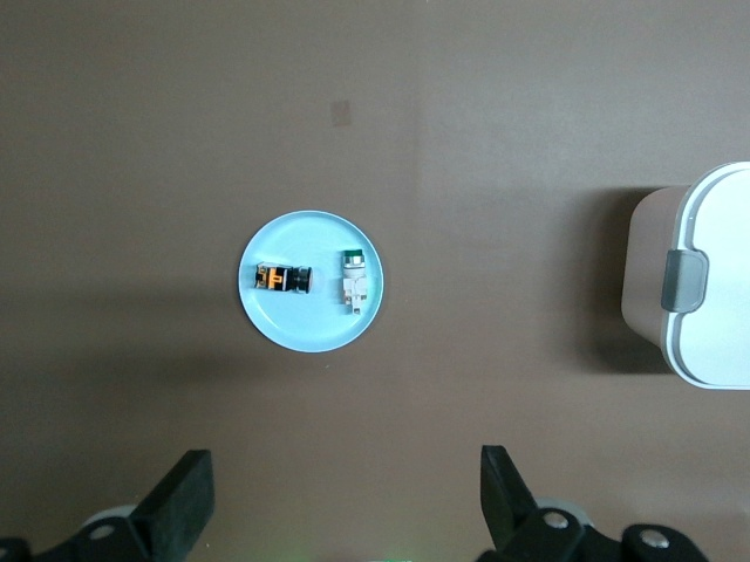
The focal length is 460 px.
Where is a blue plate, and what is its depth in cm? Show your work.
Position in the image: (311, 322)
Endpoints: (260, 230), (362, 332)
Size in pixels = √((362 - 260)² + (332 - 230)²) = 144 px
Real size ≈ 18.6 cm
Distance = focal length × real size / size in pixels = 460 × 18.6 / 144 = 59.4 cm
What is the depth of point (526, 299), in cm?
61.6
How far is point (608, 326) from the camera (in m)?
0.626
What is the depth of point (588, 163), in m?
0.587
